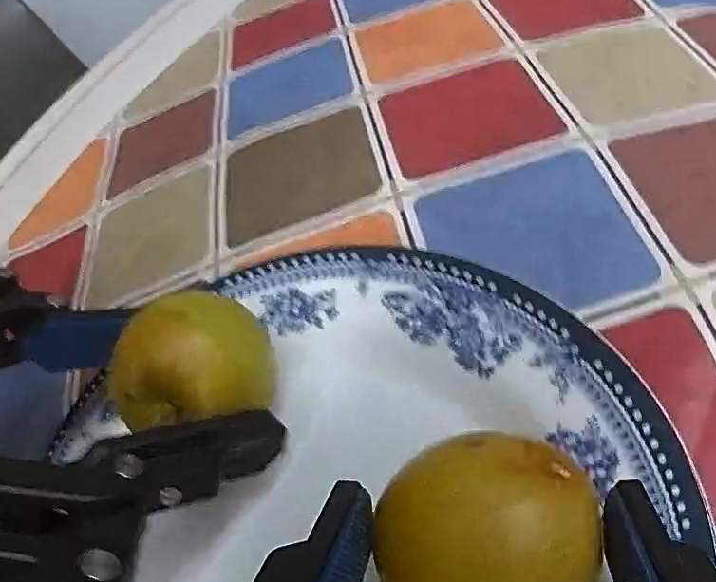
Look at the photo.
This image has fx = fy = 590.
Estimate the distance between the camera and pixel (52, 171). Write numbers in words.

thirty-four centimetres

Check whether the distance from the camera to pixel (262, 92) is below 10 centimetres.

no

Which of these two is further from the camera: pixel (9, 340), pixel (555, 547)?

pixel (9, 340)

Tell me the distance between pixel (262, 92) and pixel (555, 547). Write numbers in words.

twenty-eight centimetres

What distance separates pixel (656, 417) from the camera? Write numbers in words.

thirteen centimetres

pixel (473, 476) vs pixel (291, 77), which is further away

pixel (291, 77)

